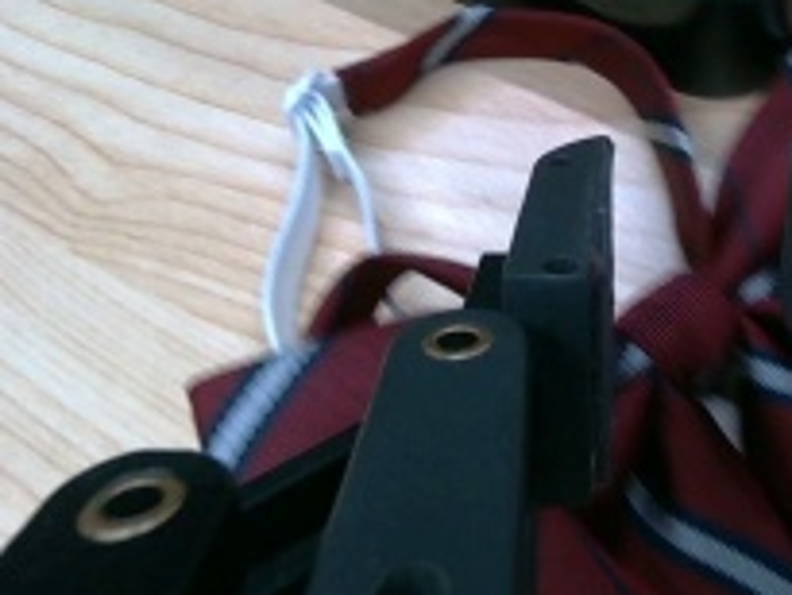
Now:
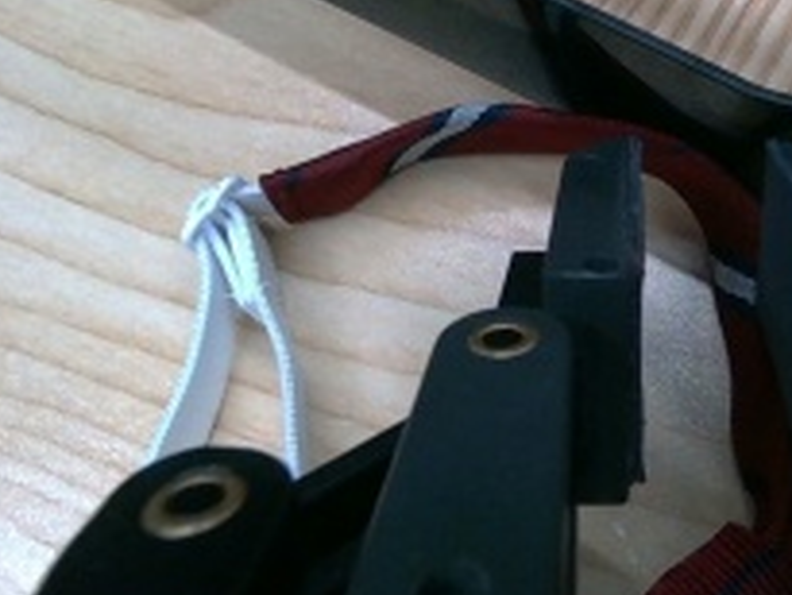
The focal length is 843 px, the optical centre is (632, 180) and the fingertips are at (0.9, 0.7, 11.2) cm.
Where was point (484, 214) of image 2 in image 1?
[505, 100]
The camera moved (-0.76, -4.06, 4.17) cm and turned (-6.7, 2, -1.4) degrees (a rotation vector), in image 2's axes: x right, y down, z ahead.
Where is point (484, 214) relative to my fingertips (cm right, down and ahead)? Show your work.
In image 1: (505, 100)
Lens distortion: small
Without the rotation = (505, 100) rotated by (6.7, -2, 1.4) degrees = (475, -5)
Disparity in y = -5 − 214 = -219 px
Pixels from centre = -5 − 180 = -185 px
Depth = (focal length × move down − pixels from centre × move ahead) / disparity = (843 × (-4.06) − (-185) × 4.17) / (-219) = (-3422.58 − (-771.45)) / (-219) = -2651.13 / (-219) = 12.1 cm
Right of the camera = (x − centre x) × depth / focal length = (484 − 632) × 12.1 / 843 = -2.1 cm
Down from the camera = (y − centre y) × depth / focal length = (214 − 180) × 12.1 / 843 = 0.5 cm
Offset = (right, down, depth) − fingertips = (-2.1, 0.5, 12.1) − (0.9, 0.7, 11.2) = (-3.0, -0.2, 0.9) cm
Would the fingertips close on that exact spot? maybe
